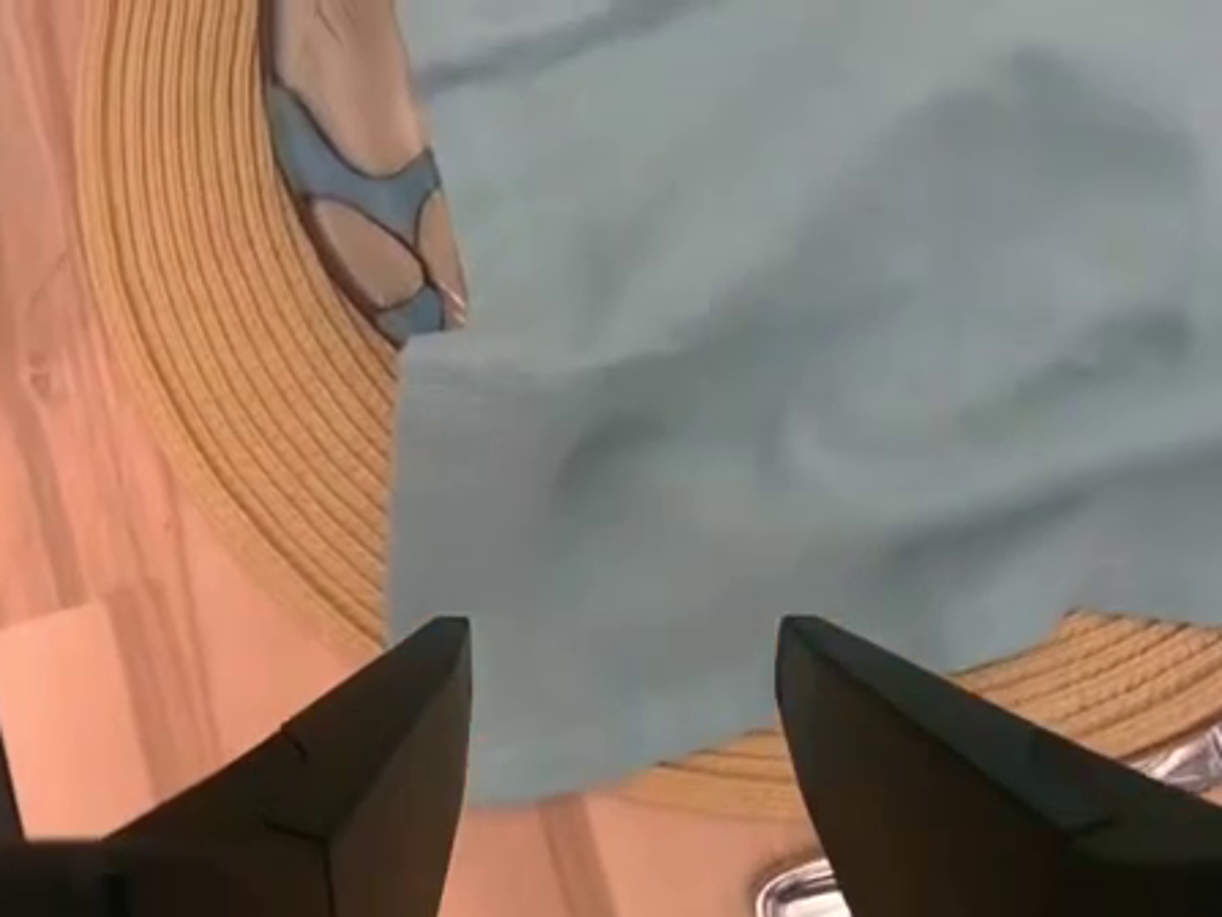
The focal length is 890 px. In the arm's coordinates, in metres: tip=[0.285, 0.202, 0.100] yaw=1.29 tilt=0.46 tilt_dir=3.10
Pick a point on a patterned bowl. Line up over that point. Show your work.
Patterned bowl: pixel (366, 197)
Going straight down, the gripper lands at: (636, 614)
Gap right in the picture ≈ -0.066 m
Gap up in the picture ≈ 0.102 m
Picture right, in the arm's axes = (cos(yaw), sin(yaw)) = (cos(1.29), sin(1.29)) = (0.277, 0.961)
Picture up, in the arm's axes = (-sin(yaw), cos(yaw)) = (-0.961, 0.277)
Move = gap right · picture right + gap up · picture up = -0.066 · (0.277, 0.961) + 0.102 · (-0.961, 0.277) = (-0.116, -0.035) m
Goal = tip + move = (0.285, 0.202) + (-0.116, -0.035) = (0.169, 0.167) m
Length of the move = √((-0.116)² + (-0.035)²) = 0.121 m
Lined up before moving (within 0.02 m)? 0.121 ≥ 0.02, so no
